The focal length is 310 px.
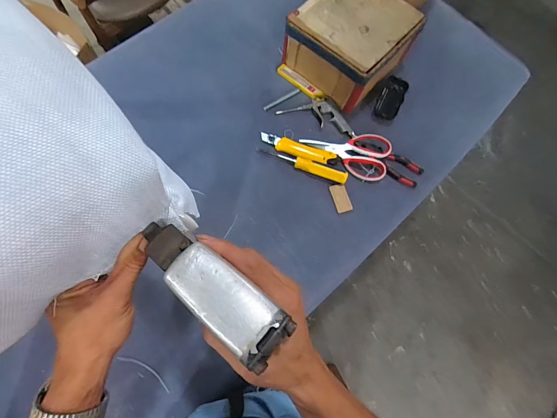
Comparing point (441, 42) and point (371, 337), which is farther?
point (371, 337)

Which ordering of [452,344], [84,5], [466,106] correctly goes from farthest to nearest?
[452,344] → [84,5] → [466,106]

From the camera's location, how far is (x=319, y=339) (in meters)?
1.305

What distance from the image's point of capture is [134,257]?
25.0cm

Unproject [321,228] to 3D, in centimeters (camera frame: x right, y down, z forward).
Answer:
(9.0, 4.1, 67.8)

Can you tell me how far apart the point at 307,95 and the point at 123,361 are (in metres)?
0.679

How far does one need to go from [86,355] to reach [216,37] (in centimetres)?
77.8

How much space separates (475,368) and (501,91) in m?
1.052

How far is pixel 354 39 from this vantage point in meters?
0.668

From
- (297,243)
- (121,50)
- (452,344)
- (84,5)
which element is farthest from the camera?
(452,344)

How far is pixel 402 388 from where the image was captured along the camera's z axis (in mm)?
1294

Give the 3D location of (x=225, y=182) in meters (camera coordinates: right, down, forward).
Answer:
(-0.115, -0.058, 0.669)

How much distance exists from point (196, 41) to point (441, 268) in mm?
1349

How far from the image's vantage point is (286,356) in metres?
0.246

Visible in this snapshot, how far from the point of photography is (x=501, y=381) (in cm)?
128.9

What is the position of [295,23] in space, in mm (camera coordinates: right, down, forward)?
(33, -384, 654)

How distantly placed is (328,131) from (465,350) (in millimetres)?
1138

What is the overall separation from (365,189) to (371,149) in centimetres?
10.4

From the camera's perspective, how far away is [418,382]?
51.75 inches

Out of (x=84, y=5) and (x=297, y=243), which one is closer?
(x=297, y=243)

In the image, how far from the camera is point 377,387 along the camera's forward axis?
4.224 feet

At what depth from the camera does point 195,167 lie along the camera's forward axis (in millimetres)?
675

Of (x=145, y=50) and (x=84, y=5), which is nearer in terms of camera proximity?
(x=145, y=50)
